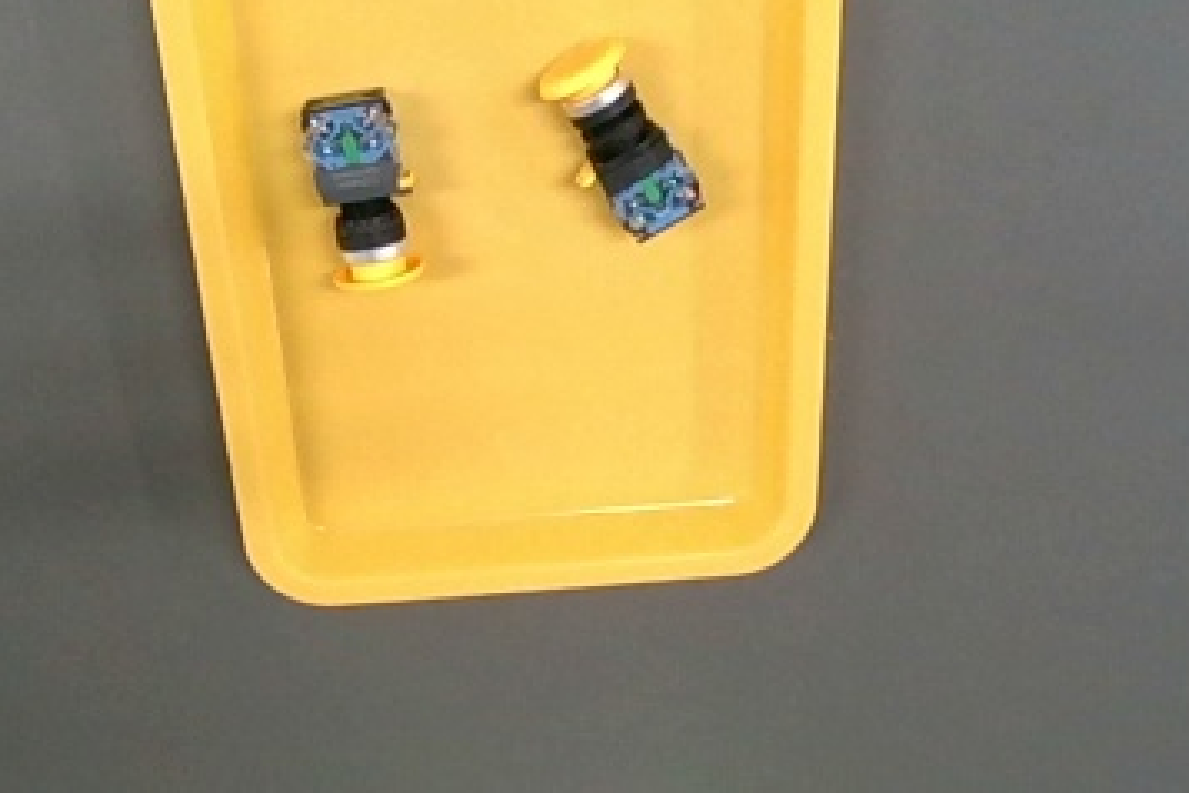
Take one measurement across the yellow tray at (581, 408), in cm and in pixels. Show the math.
Real size ≈ 26.4 cm
Edge pixels: (190, 226), (829, 196)
Size in pixels = sqrt((829 - 190)^2 + (226 - 196)^2) = 640 px
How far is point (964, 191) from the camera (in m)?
0.567
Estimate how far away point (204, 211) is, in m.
0.521
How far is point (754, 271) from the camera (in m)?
0.577
